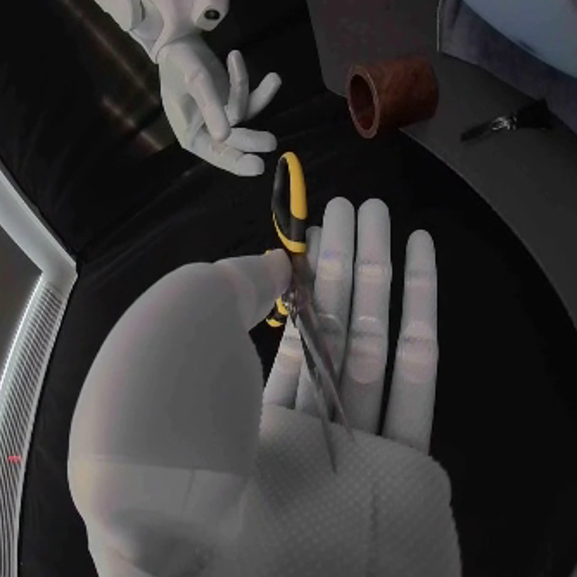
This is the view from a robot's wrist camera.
Of pixel x=90, y=240 and pixel x=52, y=187, the camera is farther from pixel x=90, y=240.
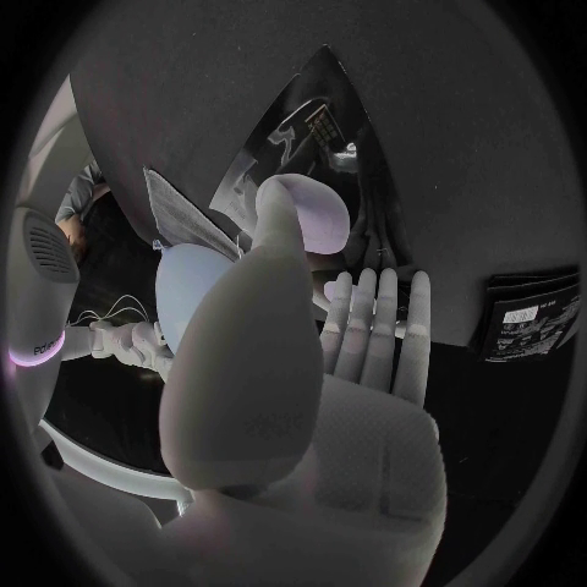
Of the packet seen at x=306, y=135 and pixel x=202, y=164, the camera is farther from pixel x=202, y=164.
